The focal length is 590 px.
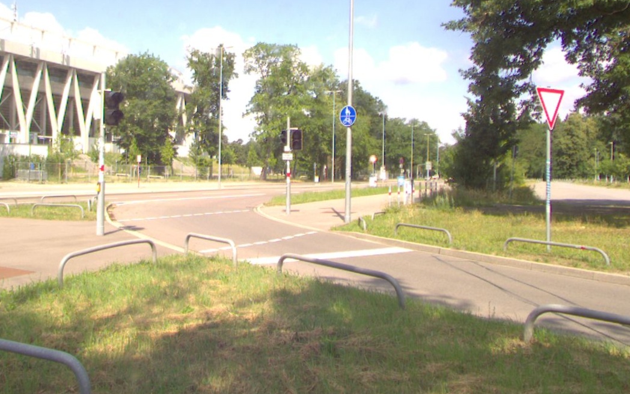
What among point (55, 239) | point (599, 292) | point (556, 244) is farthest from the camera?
point (556, 244)

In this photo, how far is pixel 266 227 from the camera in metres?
16.6

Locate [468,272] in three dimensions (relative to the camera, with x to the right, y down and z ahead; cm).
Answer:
(238, 114, 995)

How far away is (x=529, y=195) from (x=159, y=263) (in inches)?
1212

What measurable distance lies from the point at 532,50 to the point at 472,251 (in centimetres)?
920

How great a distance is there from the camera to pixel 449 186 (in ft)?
109

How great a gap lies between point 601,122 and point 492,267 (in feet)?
73.1

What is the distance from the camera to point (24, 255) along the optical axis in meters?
9.30

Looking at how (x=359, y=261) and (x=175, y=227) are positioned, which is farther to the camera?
(x=175, y=227)

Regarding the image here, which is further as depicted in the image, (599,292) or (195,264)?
(599,292)

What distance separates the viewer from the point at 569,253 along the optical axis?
39.4ft

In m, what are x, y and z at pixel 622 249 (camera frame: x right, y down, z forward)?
(5.85, 0.94, 12.59)

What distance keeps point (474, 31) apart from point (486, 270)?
9978 mm

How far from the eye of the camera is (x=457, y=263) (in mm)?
11046

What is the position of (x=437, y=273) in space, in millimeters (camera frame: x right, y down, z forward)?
(1839, 1129, 9607)

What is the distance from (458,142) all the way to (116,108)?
2673 centimetres

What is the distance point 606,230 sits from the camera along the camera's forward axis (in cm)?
1714

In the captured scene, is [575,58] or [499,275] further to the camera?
[575,58]

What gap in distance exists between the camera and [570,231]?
676 inches

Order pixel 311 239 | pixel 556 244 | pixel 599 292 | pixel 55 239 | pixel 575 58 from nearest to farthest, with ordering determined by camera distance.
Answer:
pixel 599 292 → pixel 55 239 → pixel 556 244 → pixel 311 239 → pixel 575 58

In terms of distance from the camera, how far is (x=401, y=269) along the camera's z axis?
32.2ft

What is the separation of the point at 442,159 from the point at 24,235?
1141 inches

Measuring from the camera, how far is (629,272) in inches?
405
